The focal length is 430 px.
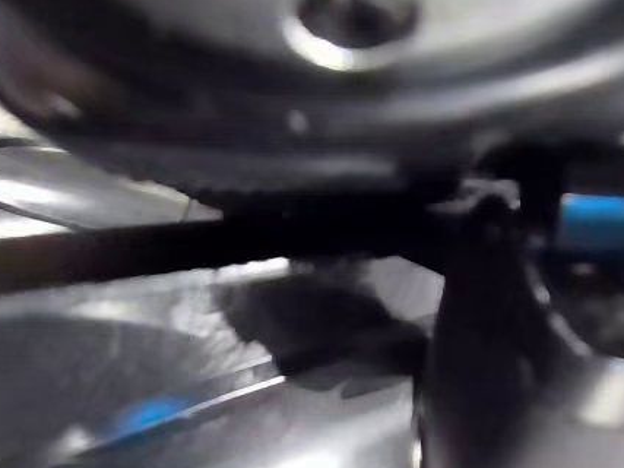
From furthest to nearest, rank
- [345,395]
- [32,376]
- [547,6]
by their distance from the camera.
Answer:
[345,395], [32,376], [547,6]

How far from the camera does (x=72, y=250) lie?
2.53 inches

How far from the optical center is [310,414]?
0.08 m

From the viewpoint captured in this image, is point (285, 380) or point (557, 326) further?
point (285, 380)

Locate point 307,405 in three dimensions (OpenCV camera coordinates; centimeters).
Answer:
(-0.1, 3.4, 8.3)

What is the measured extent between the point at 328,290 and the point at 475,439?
34 millimetres

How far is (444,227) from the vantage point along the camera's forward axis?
0.08m

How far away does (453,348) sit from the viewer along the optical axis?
0.190ft

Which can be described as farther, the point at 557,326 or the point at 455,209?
the point at 455,209

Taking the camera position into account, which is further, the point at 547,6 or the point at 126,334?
the point at 126,334

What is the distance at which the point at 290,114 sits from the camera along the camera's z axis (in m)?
0.05

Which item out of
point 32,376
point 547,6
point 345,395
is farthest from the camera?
point 345,395

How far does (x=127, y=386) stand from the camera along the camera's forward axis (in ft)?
0.22

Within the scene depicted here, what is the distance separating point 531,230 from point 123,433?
0.227 ft

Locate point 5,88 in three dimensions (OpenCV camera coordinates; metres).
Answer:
(-0.035, -0.016, 0.056)

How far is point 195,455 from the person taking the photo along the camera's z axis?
0.08m

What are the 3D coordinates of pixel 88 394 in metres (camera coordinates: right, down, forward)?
(-0.034, 0.024, 0.066)

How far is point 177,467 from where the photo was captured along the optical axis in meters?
0.08

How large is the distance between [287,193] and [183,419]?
0.04 meters

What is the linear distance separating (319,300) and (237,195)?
0.02 metres

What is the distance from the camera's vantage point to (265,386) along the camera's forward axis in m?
0.08
